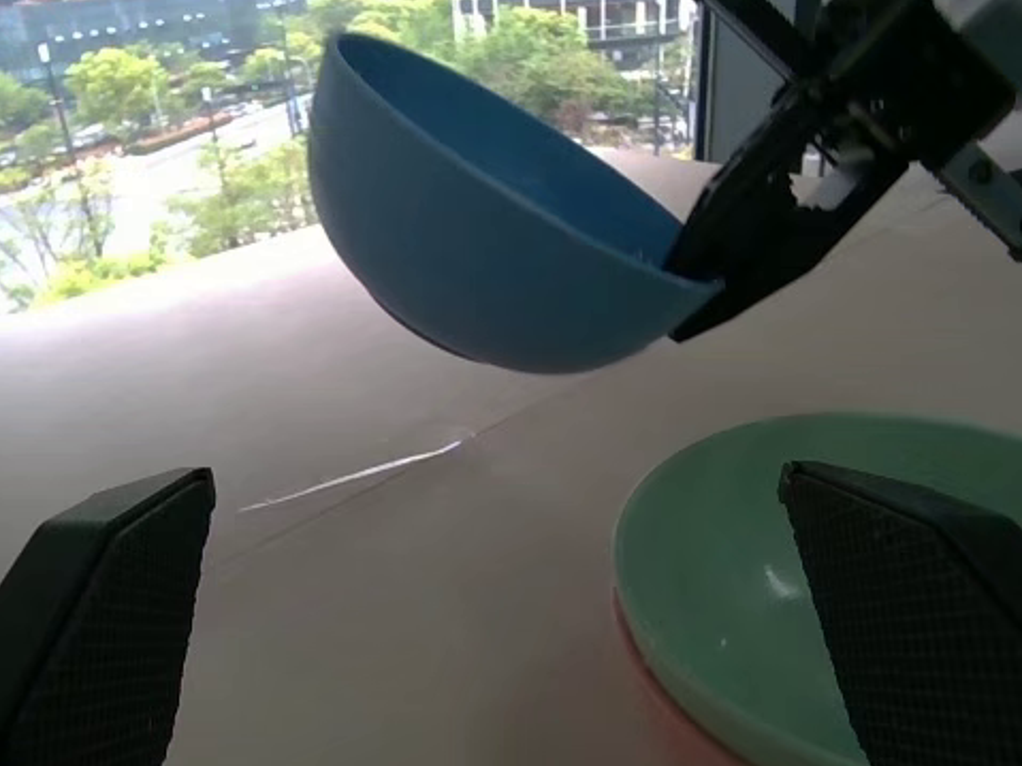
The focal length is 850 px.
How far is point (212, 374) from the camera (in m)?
0.502
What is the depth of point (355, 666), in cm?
27.7
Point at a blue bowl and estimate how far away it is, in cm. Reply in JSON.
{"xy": [481, 225], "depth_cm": 21.6}
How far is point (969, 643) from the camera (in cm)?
7.0
